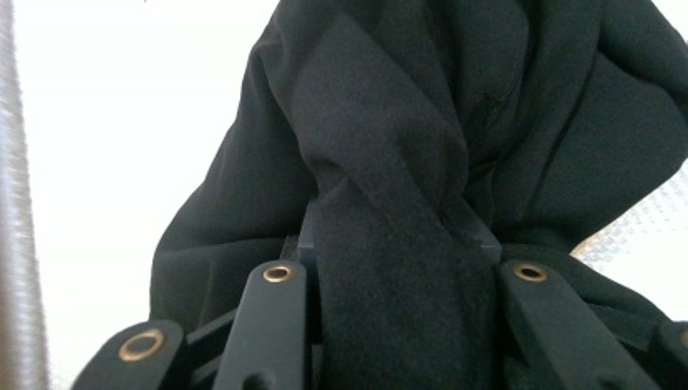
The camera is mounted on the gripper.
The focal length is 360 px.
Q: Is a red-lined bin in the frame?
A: No.
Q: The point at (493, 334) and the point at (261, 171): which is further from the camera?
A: The point at (261, 171).
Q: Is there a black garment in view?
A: Yes.
